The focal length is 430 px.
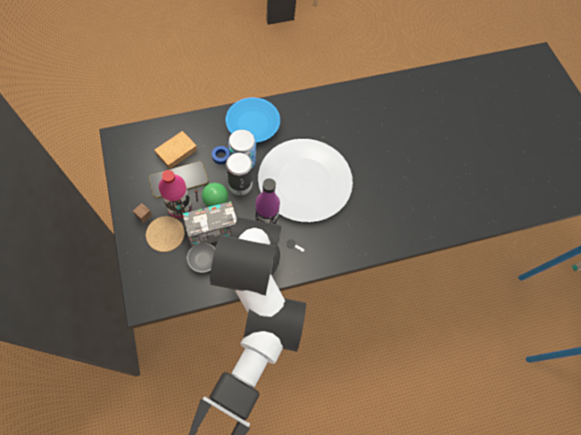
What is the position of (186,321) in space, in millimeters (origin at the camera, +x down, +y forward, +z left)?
(467, 1899, 470)

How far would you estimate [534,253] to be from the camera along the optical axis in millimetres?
2178

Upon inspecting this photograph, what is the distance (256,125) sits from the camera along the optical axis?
1.30m

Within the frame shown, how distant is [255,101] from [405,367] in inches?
51.92

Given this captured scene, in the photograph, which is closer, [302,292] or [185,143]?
[185,143]

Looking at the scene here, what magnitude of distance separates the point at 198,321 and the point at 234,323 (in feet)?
0.53

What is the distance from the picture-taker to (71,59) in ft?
8.03

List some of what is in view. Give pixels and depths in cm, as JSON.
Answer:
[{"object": "bowl", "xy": [201, 257], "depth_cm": 111.7}, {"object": "bottle", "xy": [268, 203], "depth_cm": 101.3}, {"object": "box", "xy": [210, 223], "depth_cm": 107.2}, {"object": "plate", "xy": [307, 179], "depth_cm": 123.8}]

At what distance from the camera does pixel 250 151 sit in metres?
1.16

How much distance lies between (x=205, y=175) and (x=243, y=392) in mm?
649

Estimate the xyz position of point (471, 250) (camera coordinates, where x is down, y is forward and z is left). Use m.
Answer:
(0.160, 2.159, -0.883)

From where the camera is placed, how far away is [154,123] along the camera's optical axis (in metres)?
1.28

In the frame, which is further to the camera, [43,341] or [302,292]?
[302,292]

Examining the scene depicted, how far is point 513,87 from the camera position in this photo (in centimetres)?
144.0

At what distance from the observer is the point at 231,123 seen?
50.49 inches

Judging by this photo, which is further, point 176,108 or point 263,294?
point 176,108

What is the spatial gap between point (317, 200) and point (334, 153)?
0.508ft

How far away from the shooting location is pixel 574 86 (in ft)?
4.80
